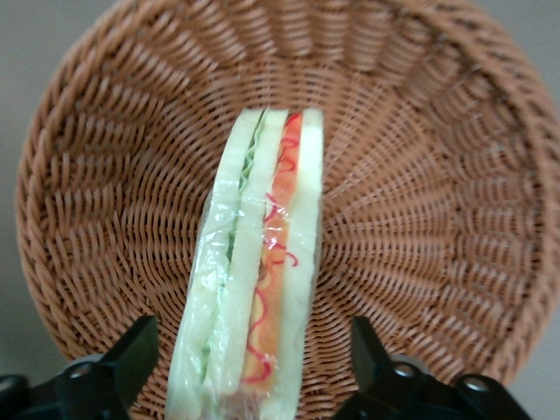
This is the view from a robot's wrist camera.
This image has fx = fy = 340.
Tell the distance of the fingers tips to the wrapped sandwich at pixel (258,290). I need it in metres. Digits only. 0.037
